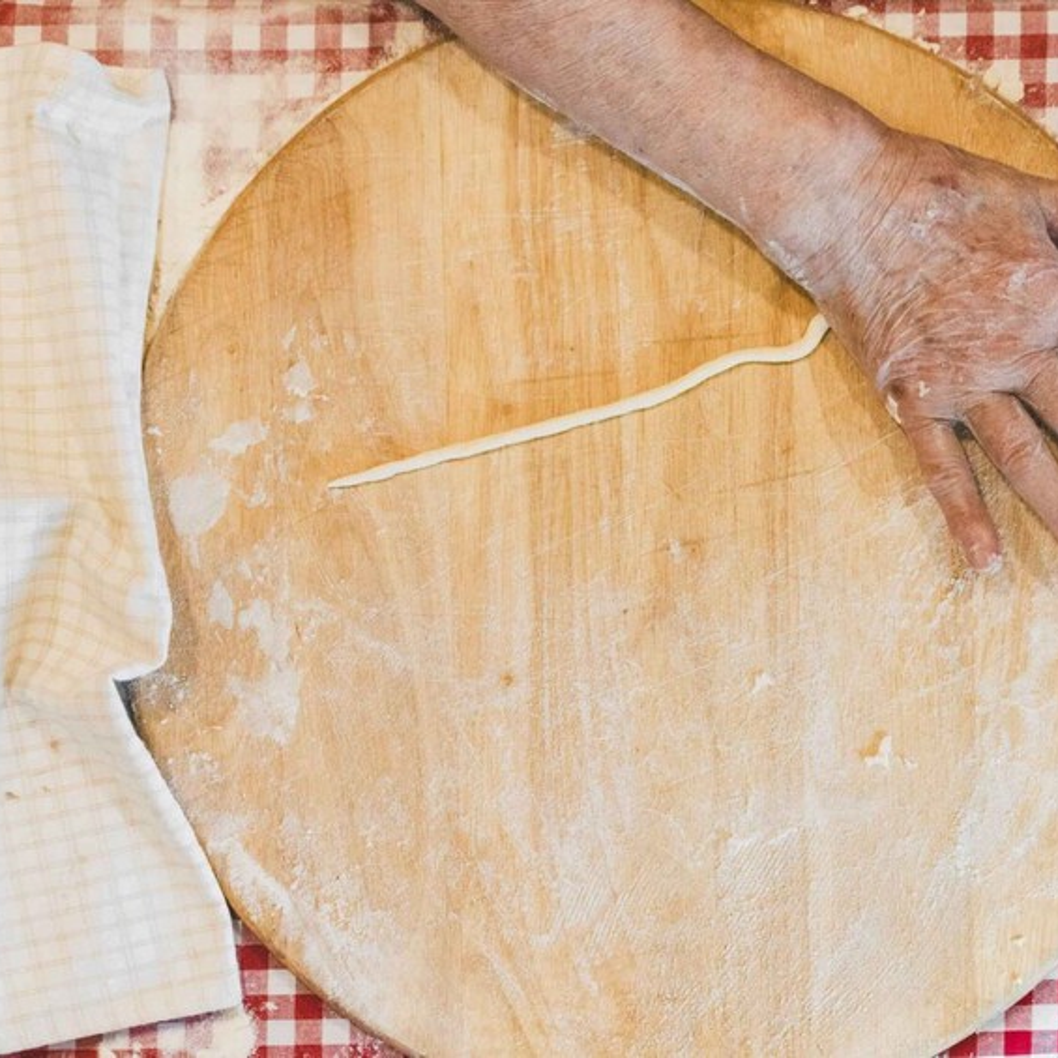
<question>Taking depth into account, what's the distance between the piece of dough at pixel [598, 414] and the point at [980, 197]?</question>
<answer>6.9 in</answer>
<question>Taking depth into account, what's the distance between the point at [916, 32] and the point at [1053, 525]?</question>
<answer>8.7 in</answer>
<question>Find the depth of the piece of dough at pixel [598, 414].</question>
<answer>30.2 in</answer>
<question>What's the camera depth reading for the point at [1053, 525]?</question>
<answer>29.7 in</answer>
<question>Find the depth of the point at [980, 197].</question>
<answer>29.6 in</answer>
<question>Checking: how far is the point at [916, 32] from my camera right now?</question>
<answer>31.5 in</answer>
